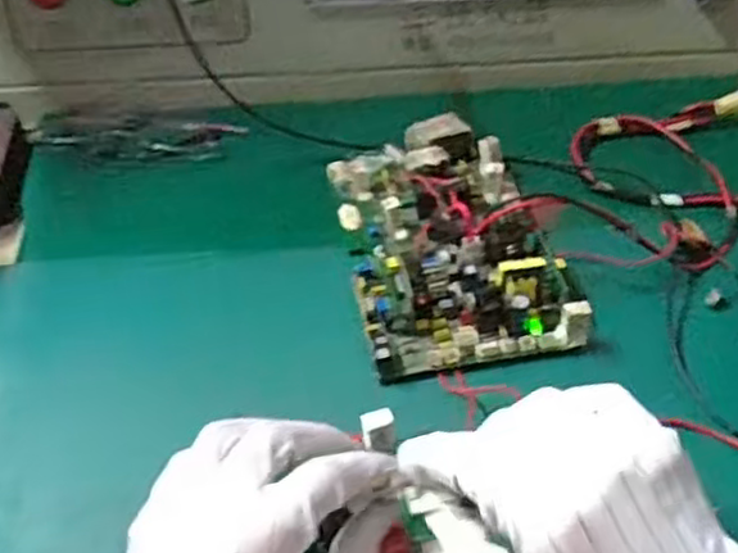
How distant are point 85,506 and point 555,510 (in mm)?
256

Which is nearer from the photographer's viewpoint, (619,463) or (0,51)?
(619,463)

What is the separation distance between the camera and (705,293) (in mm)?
516

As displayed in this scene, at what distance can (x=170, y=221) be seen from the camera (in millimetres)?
592

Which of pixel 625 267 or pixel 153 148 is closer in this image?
pixel 625 267

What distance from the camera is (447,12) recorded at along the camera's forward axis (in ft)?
2.129

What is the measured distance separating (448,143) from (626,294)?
0.173 metres

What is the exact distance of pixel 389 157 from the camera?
609 mm

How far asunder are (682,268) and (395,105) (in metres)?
0.261

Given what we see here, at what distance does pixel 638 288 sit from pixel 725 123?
0.241 meters

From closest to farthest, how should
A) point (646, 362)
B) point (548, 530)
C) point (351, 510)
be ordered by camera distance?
point (548, 530) < point (351, 510) < point (646, 362)

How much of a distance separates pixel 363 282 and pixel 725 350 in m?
0.218

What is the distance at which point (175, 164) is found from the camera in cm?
61.5

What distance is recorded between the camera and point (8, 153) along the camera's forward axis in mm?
610

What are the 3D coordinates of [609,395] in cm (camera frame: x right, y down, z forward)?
(9.9, 4.9, 34.5)

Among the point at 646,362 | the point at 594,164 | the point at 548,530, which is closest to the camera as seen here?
the point at 548,530

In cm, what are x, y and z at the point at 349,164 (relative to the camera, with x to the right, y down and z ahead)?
(-1.2, -7.5, 59.2)

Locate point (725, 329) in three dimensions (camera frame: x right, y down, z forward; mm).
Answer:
(215, 31, 500)

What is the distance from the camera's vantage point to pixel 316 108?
0.656 meters

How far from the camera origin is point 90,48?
637 mm

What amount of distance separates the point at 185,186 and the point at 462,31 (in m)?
0.238

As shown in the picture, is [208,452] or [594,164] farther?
[594,164]

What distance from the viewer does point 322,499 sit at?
321 millimetres
